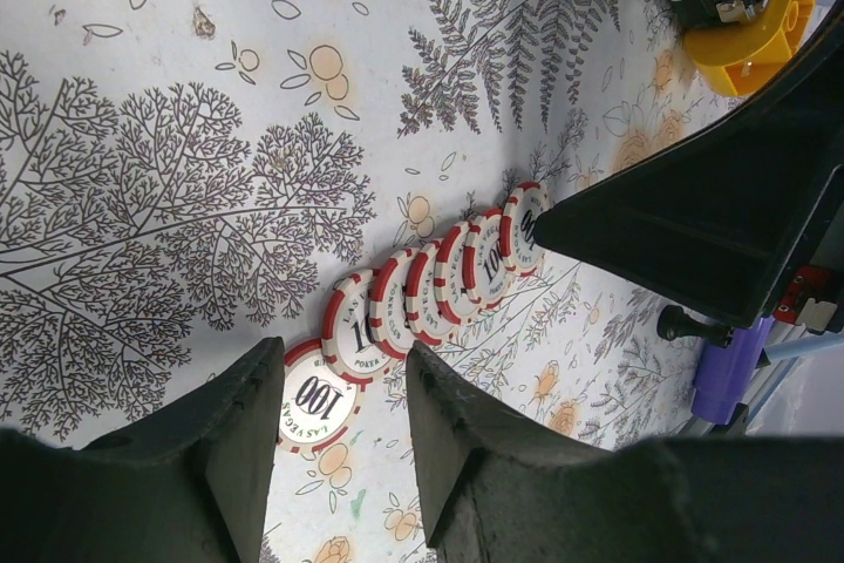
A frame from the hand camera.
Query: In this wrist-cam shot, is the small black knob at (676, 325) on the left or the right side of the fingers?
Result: Easy: right.
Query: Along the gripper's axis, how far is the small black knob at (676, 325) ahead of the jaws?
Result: About 108mm along the axis.
